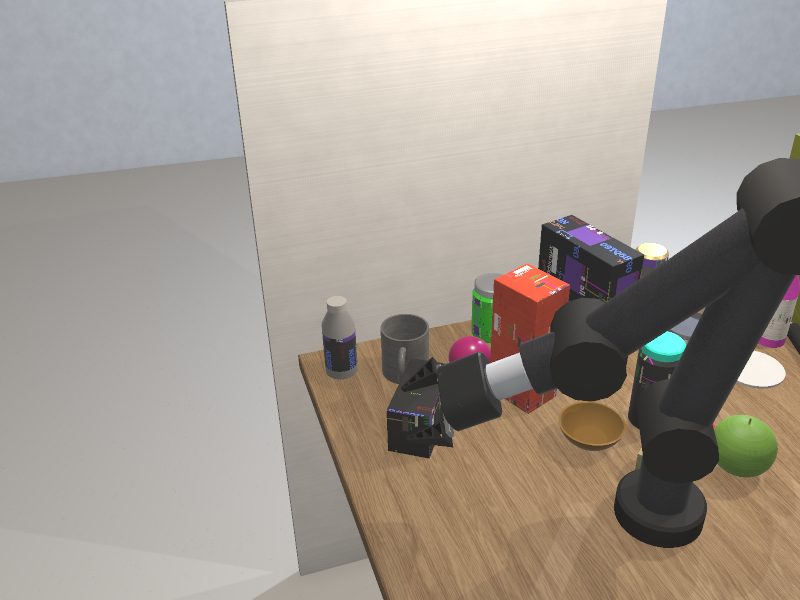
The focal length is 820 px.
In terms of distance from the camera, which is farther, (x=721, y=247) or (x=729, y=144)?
(x=729, y=144)

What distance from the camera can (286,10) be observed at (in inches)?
53.34

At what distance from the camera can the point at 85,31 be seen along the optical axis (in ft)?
12.859

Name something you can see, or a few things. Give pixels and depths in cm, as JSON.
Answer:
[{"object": "coaster", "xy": [762, 372], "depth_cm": 126.2}, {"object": "bottle", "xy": [339, 340], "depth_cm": 123.6}]

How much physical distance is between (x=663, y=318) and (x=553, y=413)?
38.0 centimetres

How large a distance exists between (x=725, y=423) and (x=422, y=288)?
78.5 centimetres

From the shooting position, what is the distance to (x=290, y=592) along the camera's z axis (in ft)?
6.671

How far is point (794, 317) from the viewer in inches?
59.97

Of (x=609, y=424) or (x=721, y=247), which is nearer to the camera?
(x=721, y=247)

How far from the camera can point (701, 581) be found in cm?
94.3

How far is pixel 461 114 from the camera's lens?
1552 millimetres

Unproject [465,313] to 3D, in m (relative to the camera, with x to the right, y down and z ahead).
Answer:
(0.145, 0.030, 1.802)

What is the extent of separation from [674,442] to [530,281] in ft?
1.050

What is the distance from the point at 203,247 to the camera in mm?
3563

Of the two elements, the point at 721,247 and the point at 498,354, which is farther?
the point at 498,354

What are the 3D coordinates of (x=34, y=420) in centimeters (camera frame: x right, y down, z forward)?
(-117.0, 38.6, 260.9)

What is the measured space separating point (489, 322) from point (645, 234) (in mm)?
2463

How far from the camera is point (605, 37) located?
156.3 centimetres
